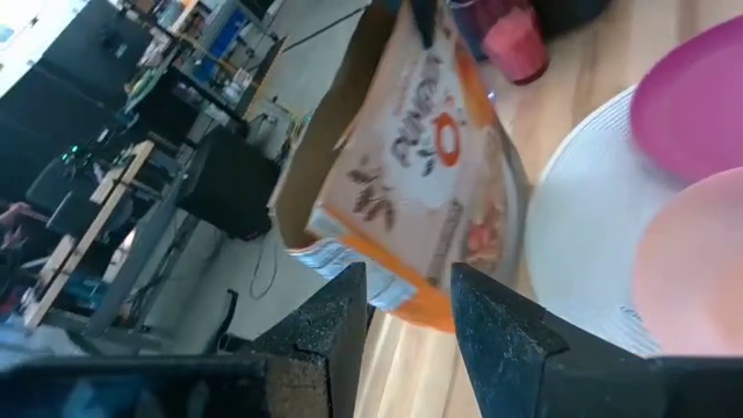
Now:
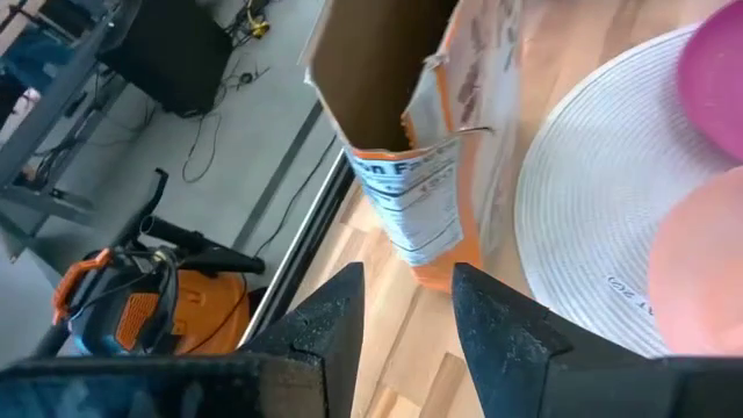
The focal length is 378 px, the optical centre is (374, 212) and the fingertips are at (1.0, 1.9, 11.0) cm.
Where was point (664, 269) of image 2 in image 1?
[652, 284]
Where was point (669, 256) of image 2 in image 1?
[653, 270]
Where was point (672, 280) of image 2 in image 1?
[667, 296]
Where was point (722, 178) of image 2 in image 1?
[682, 194]
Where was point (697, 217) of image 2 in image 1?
[668, 231]
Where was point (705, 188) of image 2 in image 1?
[669, 204]
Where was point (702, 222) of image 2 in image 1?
[673, 238]
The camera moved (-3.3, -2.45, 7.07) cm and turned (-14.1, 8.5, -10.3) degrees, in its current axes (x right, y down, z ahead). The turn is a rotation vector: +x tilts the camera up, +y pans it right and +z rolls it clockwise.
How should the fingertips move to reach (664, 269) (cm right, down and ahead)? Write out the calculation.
Same point in image 1: (652, 284)
Lens distortion: small
Without the rotation = (652, 284) rotated by (14.1, -8.5, 10.3) degrees = (560, 227)
Disparity in x = 560 - 664 = -104 px
Pixels from centre = 560 - 374 = 186 px
Depth = (focal length × move right - pixels from centre × move ahead) / disparity = (378 × (-3.3) - 186 × 7.07) / (-104) = (-1247.4 - 1315.02) / (-104) = -2562.42 / (-104) = 24.6 cm
Right of the camera ≈ 19.1 cm
Down from the camera ≈ 3.8 cm
From the fingertips = (right, down, depth) - fingertips = (19.1, 3.8, 24.6) - (1.0, 1.9, 11.0) = (18.1, 1.9, 13.6) cm
Is that point where the fingertips would close? no
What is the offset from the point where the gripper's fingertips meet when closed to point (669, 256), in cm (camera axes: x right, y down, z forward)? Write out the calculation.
Same point in image 1: (653, 270)
Lens distortion: small
Without the rotation = (653, 270) rotated by (14.1, -8.5, 10.3) degrees = (565, 215)
Disparity in x = 565 - 669 = -104 px
Pixels from centre = 565 - 374 = 191 px
Depth = (focal length × move right - pixels from centre × move ahead) / disparity = (378 × (-3.3) - 191 × 7.07) / (-104) = (-1247.4 - 1350.37) / (-104) = -2597.77 / (-104) = 25.0 cm
Right of the camera ≈ 19.8 cm
Down from the camera ≈ 2.9 cm
From the fingertips = (right, down, depth) - fingertips = (19.8, 2.9, 25.0) - (1.0, 1.9, 11.0) = (18.8, 1.0, 14.0) cm
Is that point where the fingertips would close? no
